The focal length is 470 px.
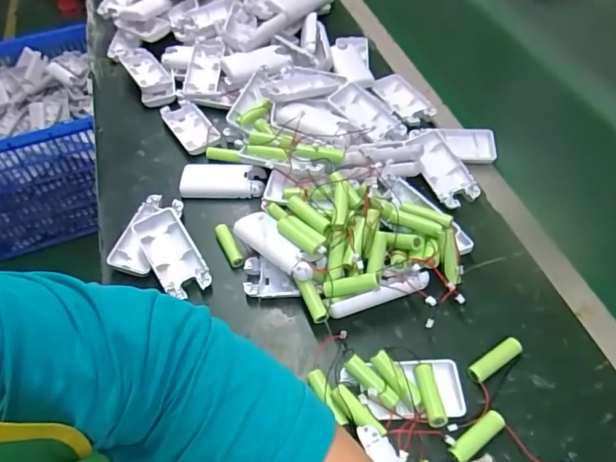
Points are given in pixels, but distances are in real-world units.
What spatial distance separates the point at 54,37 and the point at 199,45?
42.24 inches

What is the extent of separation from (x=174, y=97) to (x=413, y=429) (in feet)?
1.631

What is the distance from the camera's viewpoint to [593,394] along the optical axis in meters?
0.390

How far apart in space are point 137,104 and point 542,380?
1.884 feet

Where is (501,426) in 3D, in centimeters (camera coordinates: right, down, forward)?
(14.8, 15.0, 36.8)

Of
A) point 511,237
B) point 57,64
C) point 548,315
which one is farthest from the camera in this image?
point 57,64

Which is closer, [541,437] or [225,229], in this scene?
[541,437]

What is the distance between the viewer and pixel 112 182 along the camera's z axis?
0.551m

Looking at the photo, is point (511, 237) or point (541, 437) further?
point (511, 237)

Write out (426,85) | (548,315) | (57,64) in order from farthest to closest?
(57,64)
(426,85)
(548,315)

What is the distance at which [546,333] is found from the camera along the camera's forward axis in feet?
1.386

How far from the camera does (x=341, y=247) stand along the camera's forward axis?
442mm

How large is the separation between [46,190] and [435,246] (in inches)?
47.29

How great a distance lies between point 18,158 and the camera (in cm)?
118.8

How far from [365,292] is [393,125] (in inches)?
9.25

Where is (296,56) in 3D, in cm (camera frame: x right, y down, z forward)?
(-1.6, -23.1, 62.9)

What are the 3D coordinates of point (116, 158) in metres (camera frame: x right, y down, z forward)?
(-0.239, -0.090, 0.583)

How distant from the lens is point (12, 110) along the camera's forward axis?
53.27 inches

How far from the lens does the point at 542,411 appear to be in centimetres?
38.4

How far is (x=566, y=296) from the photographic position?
44.0cm

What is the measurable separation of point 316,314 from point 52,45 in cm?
147.6

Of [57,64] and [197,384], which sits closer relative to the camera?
[197,384]

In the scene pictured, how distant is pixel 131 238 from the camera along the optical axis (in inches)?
18.65
